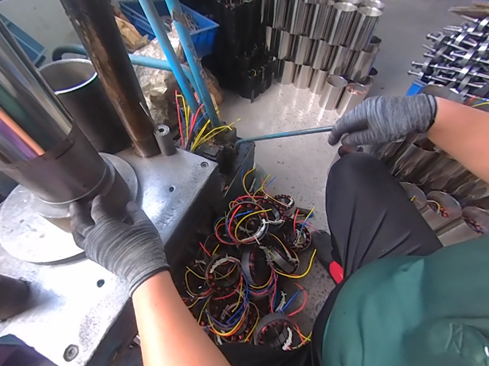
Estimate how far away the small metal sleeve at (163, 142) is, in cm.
57.1
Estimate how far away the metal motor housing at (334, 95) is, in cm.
138.6
